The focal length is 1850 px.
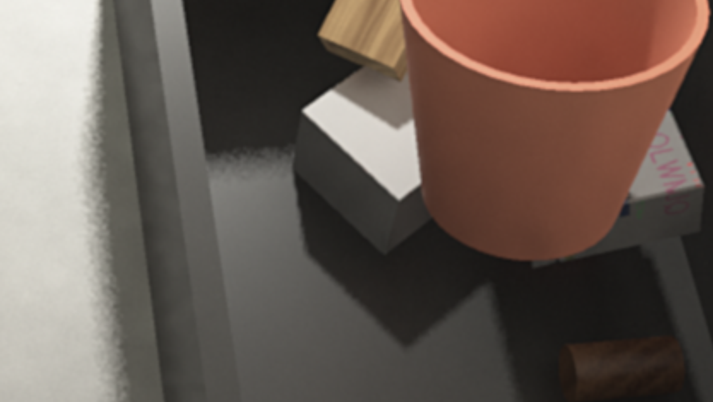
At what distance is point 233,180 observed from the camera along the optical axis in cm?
65.8

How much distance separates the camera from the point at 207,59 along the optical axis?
68.5 centimetres

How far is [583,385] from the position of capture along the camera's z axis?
614 mm

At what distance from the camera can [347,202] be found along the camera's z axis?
647 mm

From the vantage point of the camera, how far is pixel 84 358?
24.25 inches

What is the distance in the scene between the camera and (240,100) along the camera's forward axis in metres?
0.68

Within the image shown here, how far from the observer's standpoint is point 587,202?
0.54 metres

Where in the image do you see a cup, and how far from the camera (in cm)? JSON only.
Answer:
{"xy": [548, 26], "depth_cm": 57.8}
